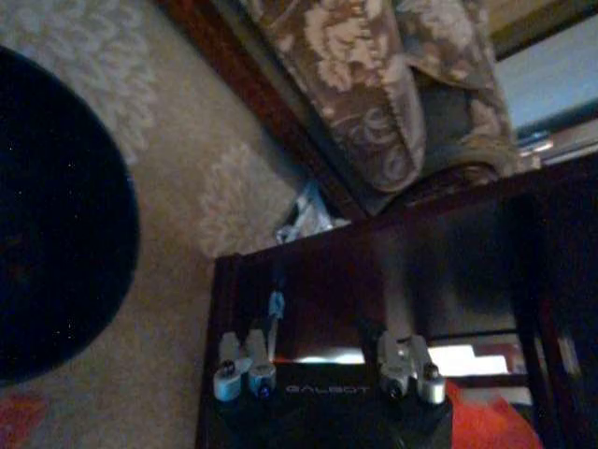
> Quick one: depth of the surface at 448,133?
105.4 cm
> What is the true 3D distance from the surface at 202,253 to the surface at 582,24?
293.1 cm
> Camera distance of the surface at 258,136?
96.5 cm
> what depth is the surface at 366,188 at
118.6 cm
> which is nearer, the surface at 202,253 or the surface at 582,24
the surface at 202,253
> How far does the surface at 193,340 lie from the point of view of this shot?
65.7 cm
